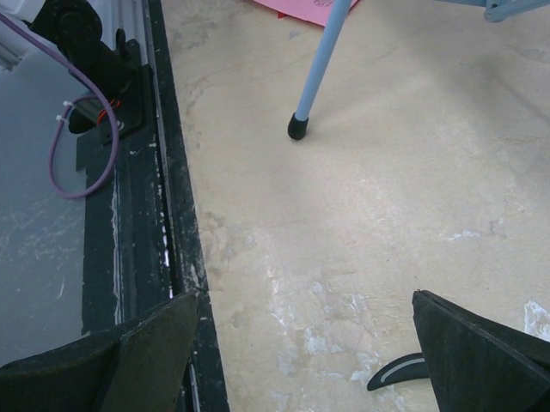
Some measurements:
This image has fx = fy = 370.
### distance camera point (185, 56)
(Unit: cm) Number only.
56.3

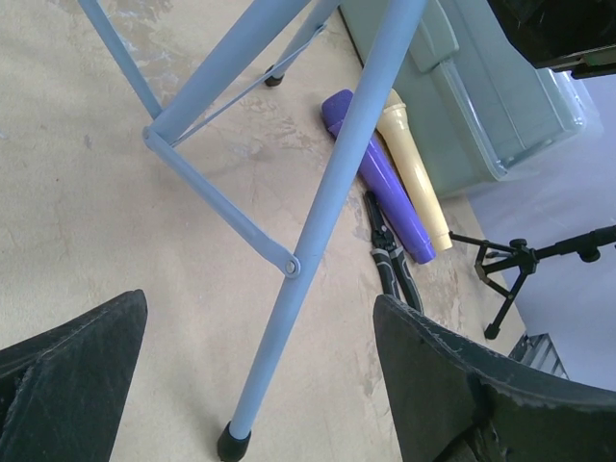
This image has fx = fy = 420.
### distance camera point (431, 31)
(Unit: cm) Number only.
54.3

